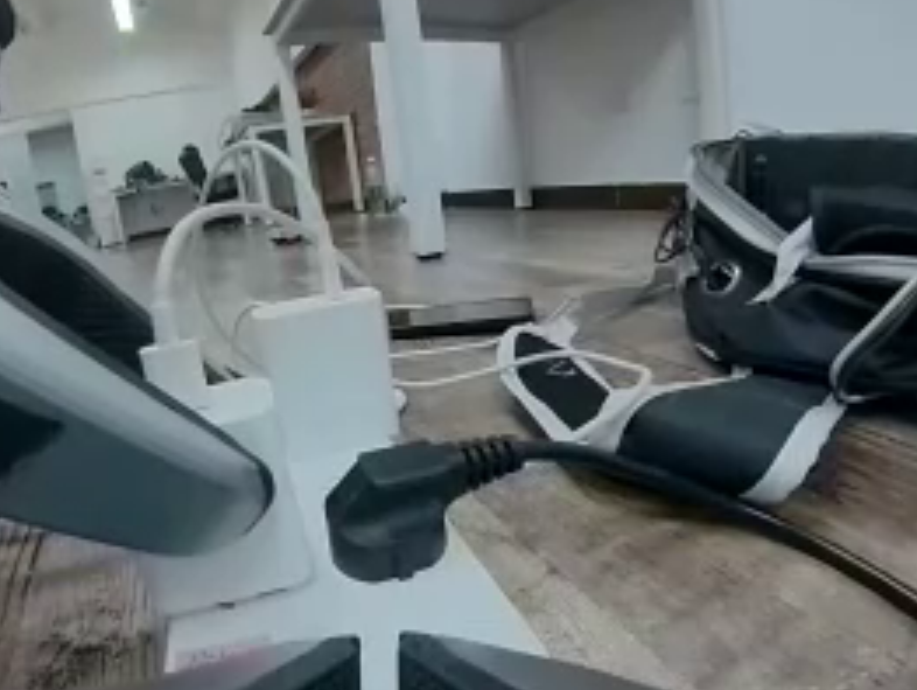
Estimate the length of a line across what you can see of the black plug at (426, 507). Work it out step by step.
Real span: about 3.6 cm
Edges: (413, 442), (437, 562)
Apparent span = sqrt((437 - 413)^2 + (562 - 442)^2) = 122 px
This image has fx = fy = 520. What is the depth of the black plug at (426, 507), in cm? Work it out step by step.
Depth = focal length * real span / apparent span = 520 * 3.6 / 122 = 15.3 cm
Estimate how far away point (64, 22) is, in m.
4.783
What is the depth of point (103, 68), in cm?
512.5
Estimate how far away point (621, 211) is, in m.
1.567
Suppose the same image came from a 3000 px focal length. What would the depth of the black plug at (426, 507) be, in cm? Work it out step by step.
Depth = focal length * real span / apparent span = 3000 * 3.6 / 122 = 88.5 cm
